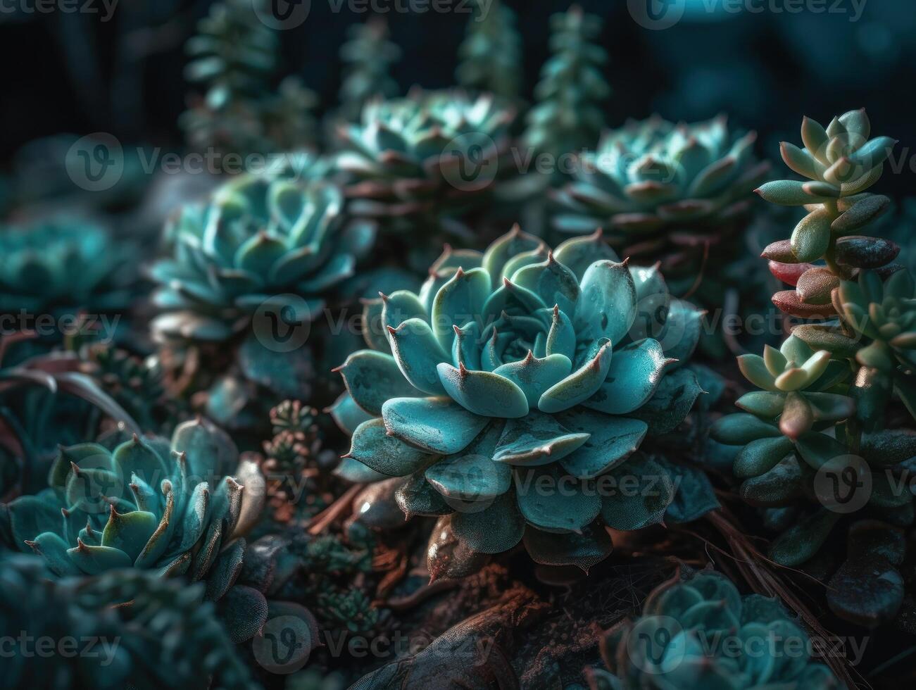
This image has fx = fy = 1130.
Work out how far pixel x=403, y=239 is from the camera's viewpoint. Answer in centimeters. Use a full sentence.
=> Looking through the camera, pixel x=403, y=239 is about 55.5 cm away.
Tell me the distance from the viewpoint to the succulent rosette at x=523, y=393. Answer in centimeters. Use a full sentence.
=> In this image, the depth of the succulent rosette at x=523, y=393 is roughly 39.2 cm.
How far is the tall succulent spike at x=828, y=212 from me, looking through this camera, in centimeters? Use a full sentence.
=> The range from the camera to the tall succulent spike at x=828, y=212 is 39.2 cm.
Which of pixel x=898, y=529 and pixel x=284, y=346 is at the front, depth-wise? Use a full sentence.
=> Depth-wise, of pixel x=898, y=529 and pixel x=284, y=346, the nearer is pixel x=898, y=529.
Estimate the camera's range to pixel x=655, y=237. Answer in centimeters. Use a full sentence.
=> Pixel x=655, y=237 is at a depth of 50.8 cm.
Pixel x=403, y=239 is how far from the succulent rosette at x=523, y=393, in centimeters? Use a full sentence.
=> A straight line from the succulent rosette at x=523, y=393 to pixel x=403, y=239 would be 18.3 cm long.
